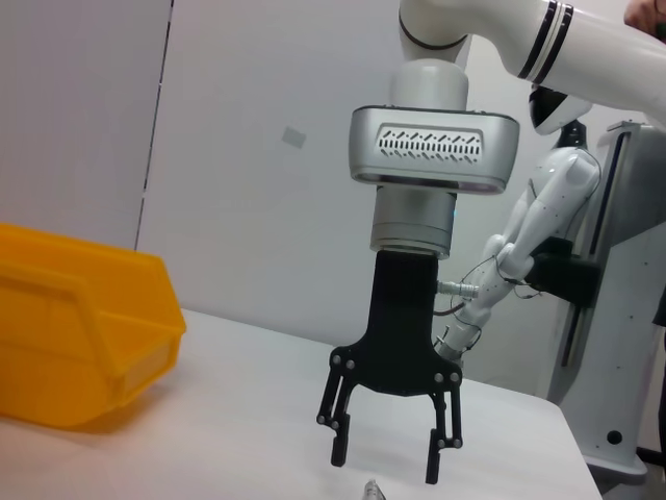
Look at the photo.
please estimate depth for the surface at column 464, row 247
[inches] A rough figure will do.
101 in.
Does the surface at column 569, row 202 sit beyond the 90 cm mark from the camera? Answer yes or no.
Yes.
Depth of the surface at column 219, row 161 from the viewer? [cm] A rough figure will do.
87 cm.
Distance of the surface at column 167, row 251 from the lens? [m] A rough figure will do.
0.90 m.
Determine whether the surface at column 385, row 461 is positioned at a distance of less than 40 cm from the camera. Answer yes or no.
No.
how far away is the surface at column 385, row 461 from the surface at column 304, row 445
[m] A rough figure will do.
0.07 m.
